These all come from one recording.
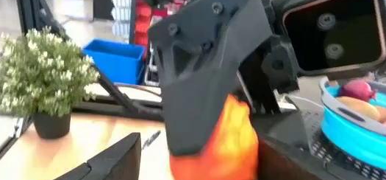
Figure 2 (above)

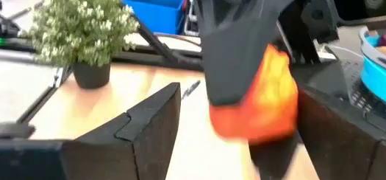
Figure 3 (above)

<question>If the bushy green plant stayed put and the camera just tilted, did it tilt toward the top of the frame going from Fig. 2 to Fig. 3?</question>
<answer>No.</answer>
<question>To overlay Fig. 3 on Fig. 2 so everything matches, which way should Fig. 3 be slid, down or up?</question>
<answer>Down.</answer>
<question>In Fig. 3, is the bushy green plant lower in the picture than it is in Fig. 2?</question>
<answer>No.</answer>
